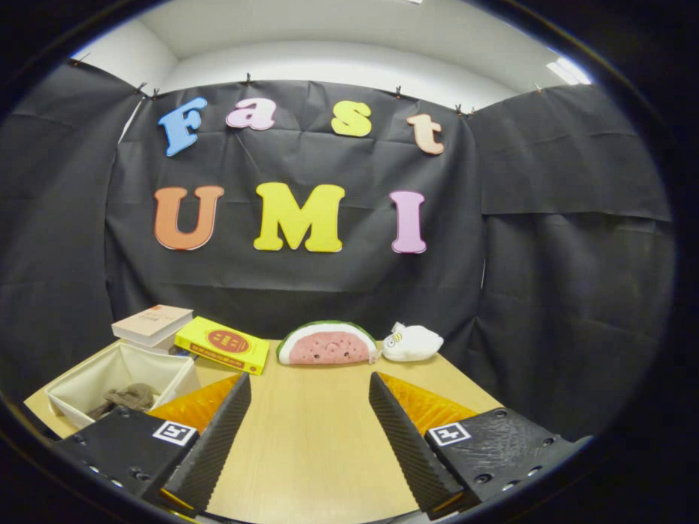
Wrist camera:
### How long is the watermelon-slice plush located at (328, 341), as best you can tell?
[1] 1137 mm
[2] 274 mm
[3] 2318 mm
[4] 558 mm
[2]

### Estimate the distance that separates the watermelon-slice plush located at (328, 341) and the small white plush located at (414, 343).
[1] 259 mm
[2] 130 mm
[1]

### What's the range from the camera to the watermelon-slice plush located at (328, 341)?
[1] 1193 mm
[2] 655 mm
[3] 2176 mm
[2]

